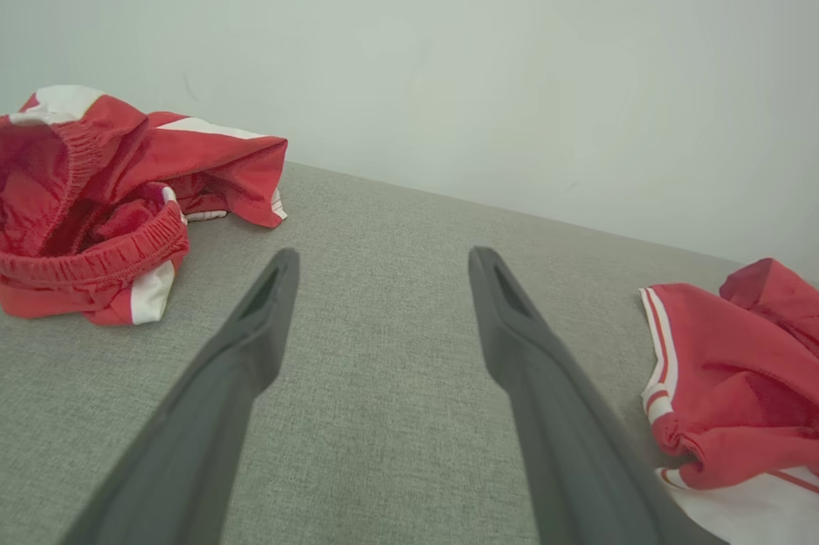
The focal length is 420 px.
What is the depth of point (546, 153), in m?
0.604
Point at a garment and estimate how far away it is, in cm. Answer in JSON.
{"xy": [74, 184], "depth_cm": 21.2}
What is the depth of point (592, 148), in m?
0.597
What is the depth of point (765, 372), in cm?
24.4
